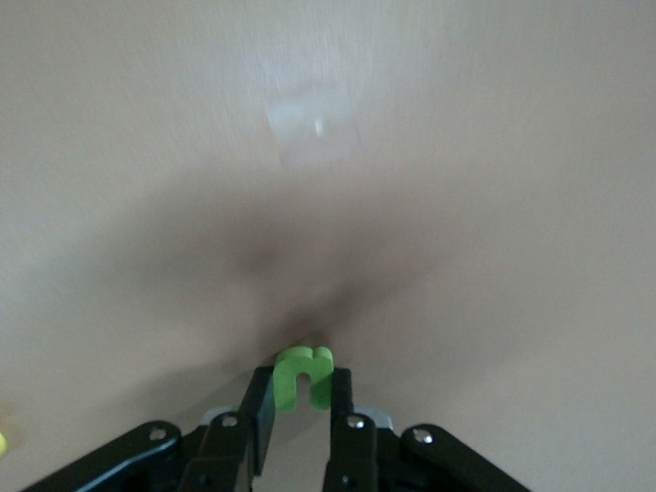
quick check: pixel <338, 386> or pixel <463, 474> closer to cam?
Pixel <463, 474>
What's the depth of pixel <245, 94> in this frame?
142 millimetres
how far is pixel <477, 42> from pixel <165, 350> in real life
167 millimetres
